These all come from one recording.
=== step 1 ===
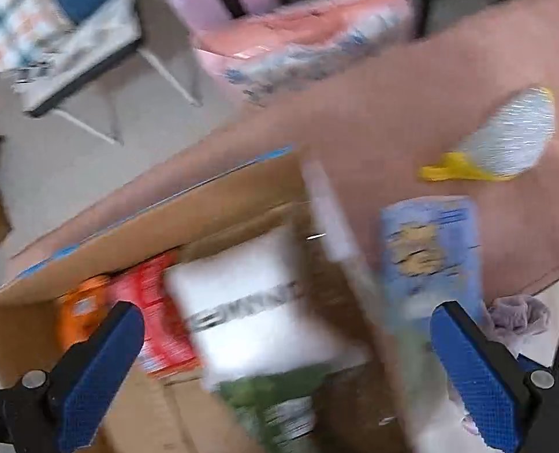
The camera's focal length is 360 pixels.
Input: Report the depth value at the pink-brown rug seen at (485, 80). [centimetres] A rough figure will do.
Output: That's 25 centimetres.
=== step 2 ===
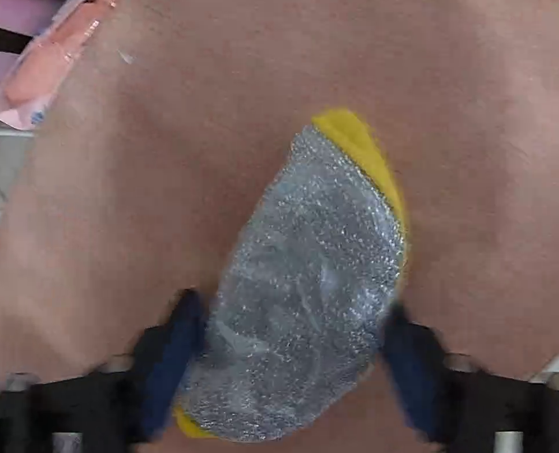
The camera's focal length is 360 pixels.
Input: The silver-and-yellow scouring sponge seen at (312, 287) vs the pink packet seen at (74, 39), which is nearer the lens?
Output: The silver-and-yellow scouring sponge is closest.
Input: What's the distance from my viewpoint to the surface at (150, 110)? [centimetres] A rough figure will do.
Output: It's roughly 10 centimetres from the lens.
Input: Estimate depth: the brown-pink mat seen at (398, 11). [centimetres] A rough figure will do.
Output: 8 centimetres, roughly.
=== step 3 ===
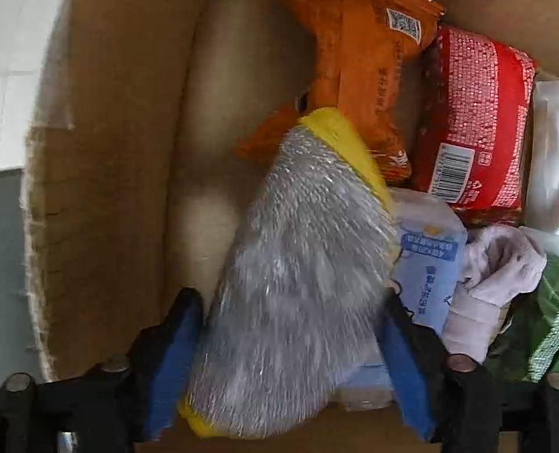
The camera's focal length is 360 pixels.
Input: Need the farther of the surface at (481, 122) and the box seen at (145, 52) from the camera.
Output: The more distant is the surface at (481, 122).
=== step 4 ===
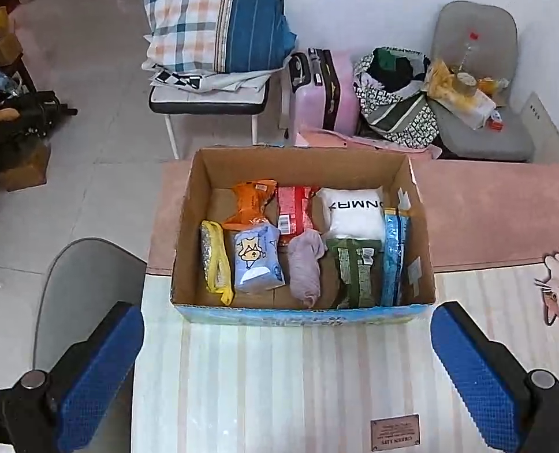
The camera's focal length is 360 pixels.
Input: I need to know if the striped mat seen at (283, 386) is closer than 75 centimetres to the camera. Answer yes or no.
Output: yes
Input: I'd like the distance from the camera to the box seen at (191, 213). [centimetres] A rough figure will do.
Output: I'd say 51 centimetres.
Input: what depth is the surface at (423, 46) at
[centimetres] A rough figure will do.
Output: Around 120 centimetres.
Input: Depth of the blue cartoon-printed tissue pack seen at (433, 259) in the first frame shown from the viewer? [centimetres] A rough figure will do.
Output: I'd say 22 centimetres.
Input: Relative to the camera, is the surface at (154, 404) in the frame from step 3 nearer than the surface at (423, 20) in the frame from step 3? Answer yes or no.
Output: yes
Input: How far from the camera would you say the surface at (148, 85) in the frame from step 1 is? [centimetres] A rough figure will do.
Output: About 117 centimetres from the camera.
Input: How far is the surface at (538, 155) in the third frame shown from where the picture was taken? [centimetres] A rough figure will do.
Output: That's 15 centimetres.
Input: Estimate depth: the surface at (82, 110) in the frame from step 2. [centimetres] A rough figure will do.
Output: Close to 10 centimetres.
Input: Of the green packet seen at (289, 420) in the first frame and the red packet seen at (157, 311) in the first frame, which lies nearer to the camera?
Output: It looks like the green packet is nearer.
